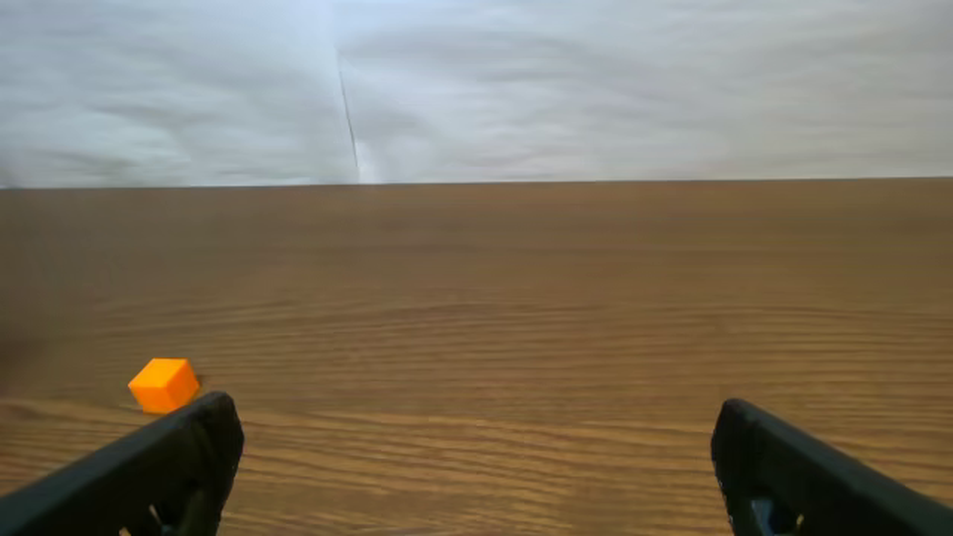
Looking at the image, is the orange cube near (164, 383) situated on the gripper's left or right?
left
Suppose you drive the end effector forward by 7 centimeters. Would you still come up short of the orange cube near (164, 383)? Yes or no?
yes
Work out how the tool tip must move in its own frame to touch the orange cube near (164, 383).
left by 20.9 centimeters; down by 14.3 centimeters; forward by 17.1 centimeters
